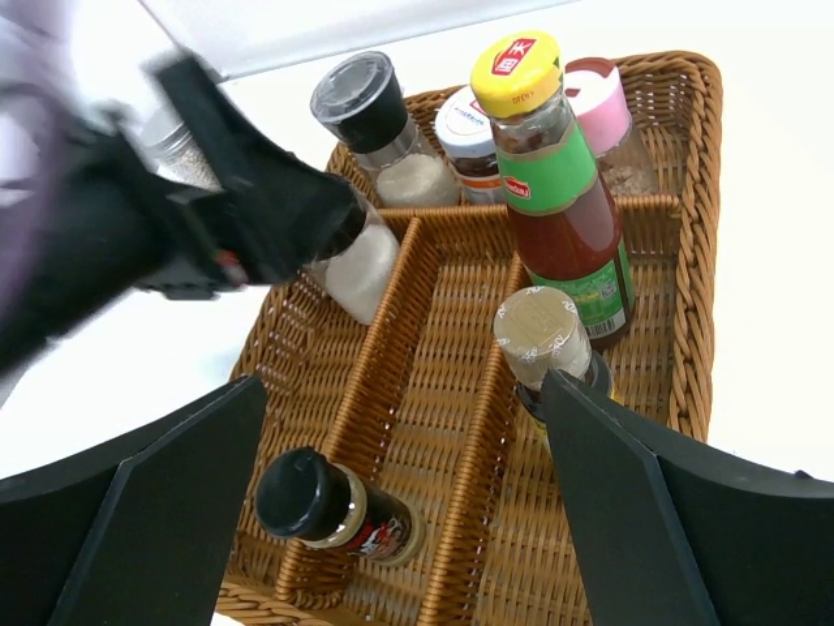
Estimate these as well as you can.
How wide does the hand have to open to take the black cap @ 302,498 (cm)?
4.3 centimeters
How far away from the viewer does the pale round lid @ 461,124 sit (cm)?
32.5 centimeters
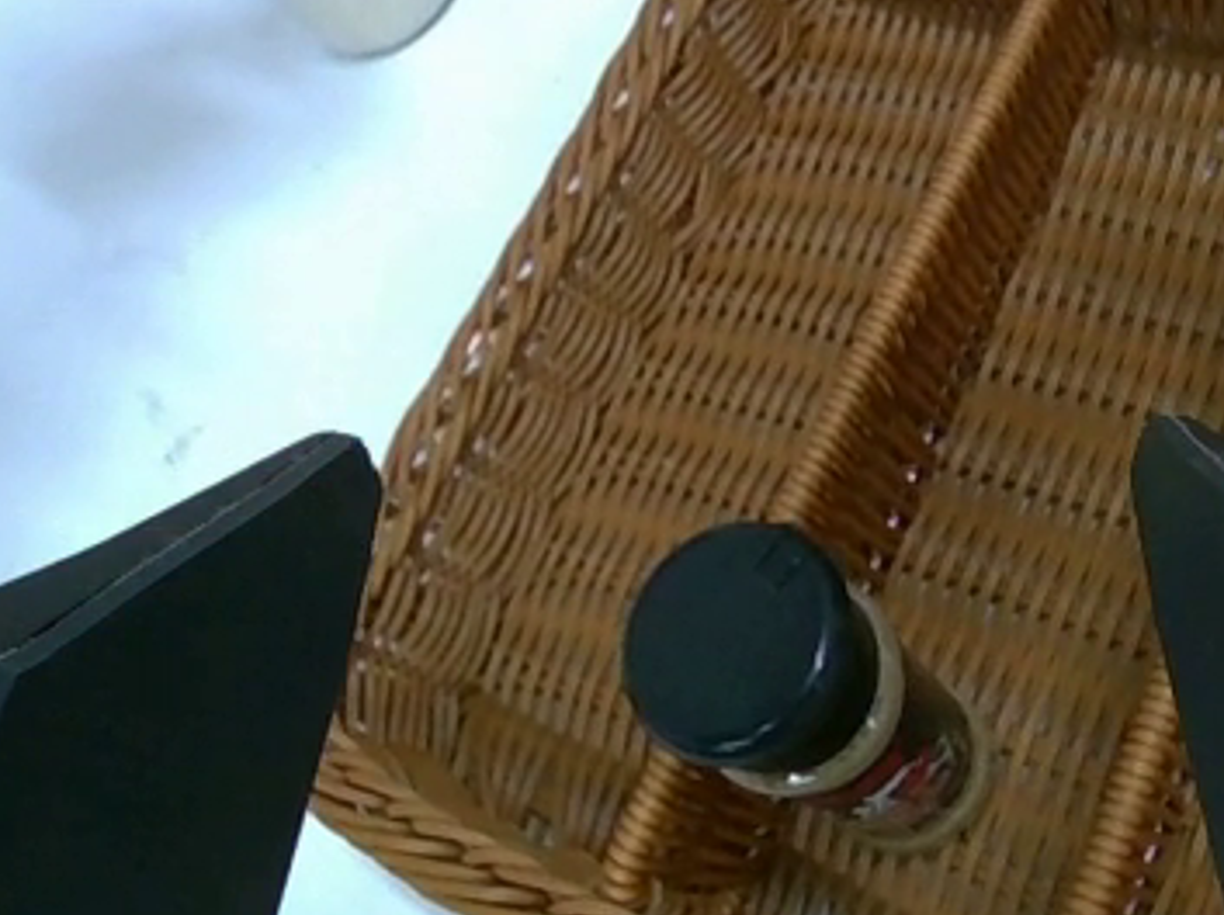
How far away from the viewer does the black cap @ 747,646 sit (cm)?
22.4 centimeters
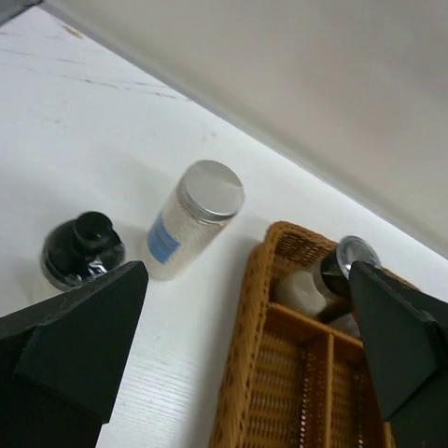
How far away from the viewer does the round silver metal lid @ 210,190 sit (cm)?
31.1 centimeters
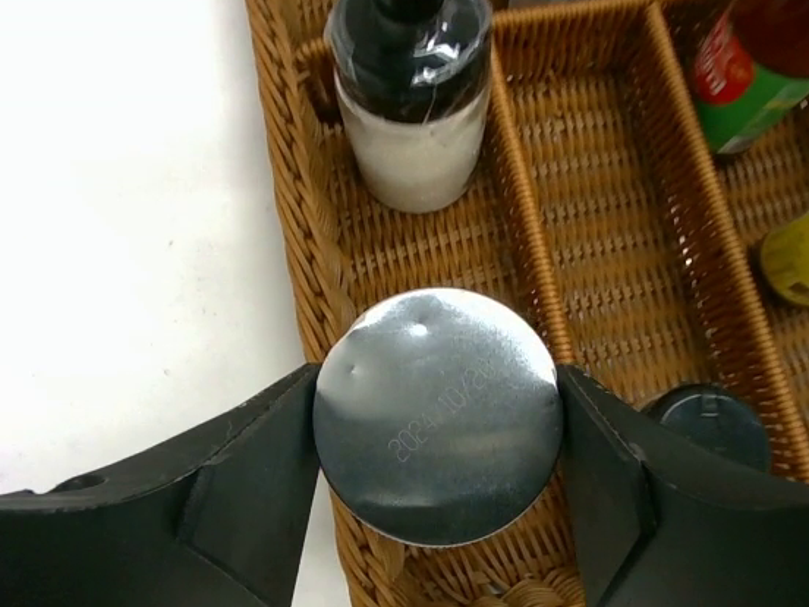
How far away from the viewer does the white cylinder @ 415,166 sit (cm)?
24.9 centimeters
